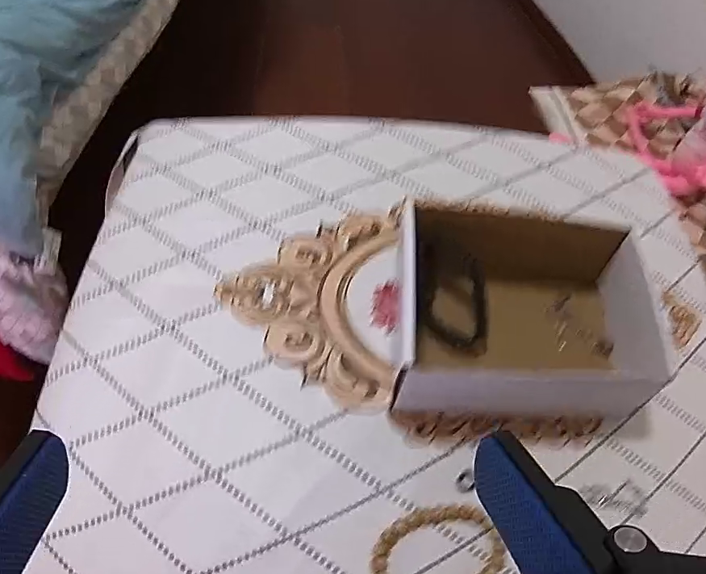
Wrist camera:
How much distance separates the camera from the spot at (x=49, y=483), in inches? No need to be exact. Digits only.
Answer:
3
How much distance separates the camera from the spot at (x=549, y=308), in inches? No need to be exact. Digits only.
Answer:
14
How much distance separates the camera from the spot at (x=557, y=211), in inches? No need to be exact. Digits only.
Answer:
17
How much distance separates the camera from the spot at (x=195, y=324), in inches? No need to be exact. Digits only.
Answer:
14
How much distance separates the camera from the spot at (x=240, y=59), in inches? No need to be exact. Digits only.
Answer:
54
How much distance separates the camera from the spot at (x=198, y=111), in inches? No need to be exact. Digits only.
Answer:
48
